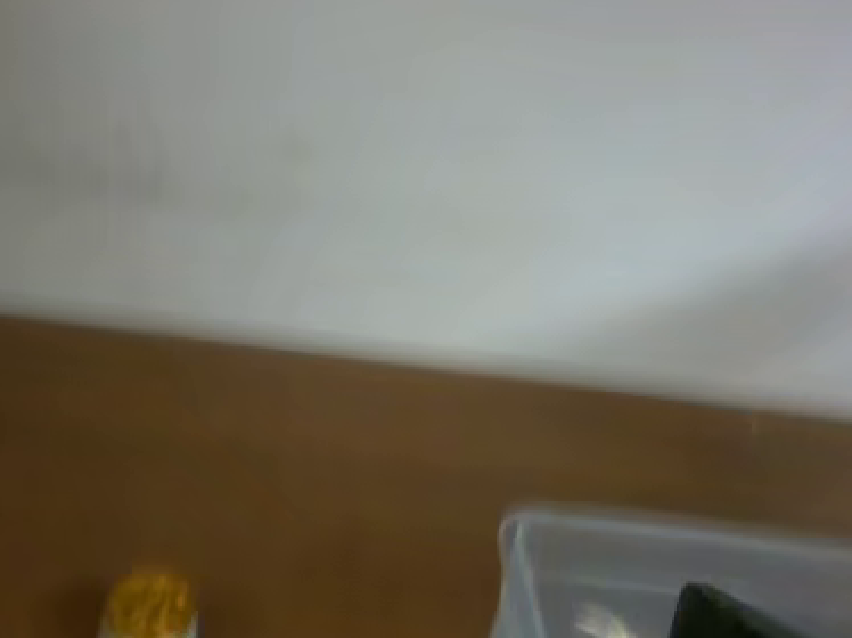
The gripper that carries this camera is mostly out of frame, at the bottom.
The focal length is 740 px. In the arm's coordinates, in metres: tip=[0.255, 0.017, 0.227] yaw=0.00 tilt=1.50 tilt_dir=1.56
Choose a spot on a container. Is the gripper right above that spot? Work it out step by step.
Container: pixel (600, 566)
Going straight down, the gripper lands: below the picture
Error right in the picture ≈ 0.153 m
Error up in the picture ≈ 0.186 m
Picture right, in the arm's axes = (cos(yaw), sin(yaw)) = (cos(0.00), sin(0.00)) = (1.000, 0.000)
Picture up, in the arm's axes = (-sin(yaw), cos(yaw)) = (0.000, 1.000)
Move = error right × picture right + error up × picture up = 0.153 × (1.000, 0.000) + 0.186 × (0.000, 1.000) = (0.153, 0.186) m
Target = tip + move = (0.255, 0.017) + (0.153, 0.186) = (0.408, 0.203) m
Length of the move = √(0.153² + 0.186²) = 0.241 m
Lined up (within 0.02 m)? 0.241 ≥ 0.02, so no
